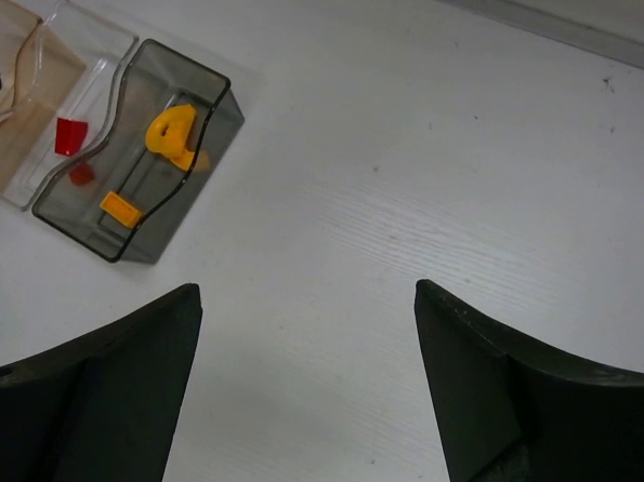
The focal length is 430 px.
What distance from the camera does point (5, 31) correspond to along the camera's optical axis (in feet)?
1.20

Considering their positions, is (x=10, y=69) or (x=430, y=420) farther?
(x=10, y=69)

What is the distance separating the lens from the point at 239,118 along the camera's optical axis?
0.37 meters

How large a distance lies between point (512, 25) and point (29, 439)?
0.45m

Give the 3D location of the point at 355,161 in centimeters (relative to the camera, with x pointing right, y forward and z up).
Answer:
(2.9, 36.8, 6.8)

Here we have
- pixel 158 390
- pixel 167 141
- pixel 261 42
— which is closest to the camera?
pixel 158 390

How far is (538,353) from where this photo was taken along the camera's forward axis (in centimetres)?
8.2

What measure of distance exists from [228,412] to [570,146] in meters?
0.36

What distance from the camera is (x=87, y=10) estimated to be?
1.347 feet

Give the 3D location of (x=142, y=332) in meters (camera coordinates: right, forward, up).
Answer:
(-0.043, 0.102, -0.022)

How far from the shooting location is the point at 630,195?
349mm

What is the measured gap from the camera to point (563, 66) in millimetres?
370

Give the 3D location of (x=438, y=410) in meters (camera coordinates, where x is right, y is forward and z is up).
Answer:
(0.034, 0.123, -0.049)

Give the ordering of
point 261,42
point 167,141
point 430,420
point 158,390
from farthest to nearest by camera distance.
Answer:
1. point 261,42
2. point 167,141
3. point 430,420
4. point 158,390

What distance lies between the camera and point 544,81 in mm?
369

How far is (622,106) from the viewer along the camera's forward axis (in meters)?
0.36

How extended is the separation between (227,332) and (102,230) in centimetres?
14.4

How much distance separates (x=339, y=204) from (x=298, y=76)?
126mm

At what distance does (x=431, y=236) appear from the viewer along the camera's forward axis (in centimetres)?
35.4

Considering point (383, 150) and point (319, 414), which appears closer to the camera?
point (319, 414)

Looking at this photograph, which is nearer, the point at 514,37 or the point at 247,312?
the point at 247,312

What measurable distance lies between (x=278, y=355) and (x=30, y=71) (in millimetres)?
312

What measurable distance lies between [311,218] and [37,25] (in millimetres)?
268
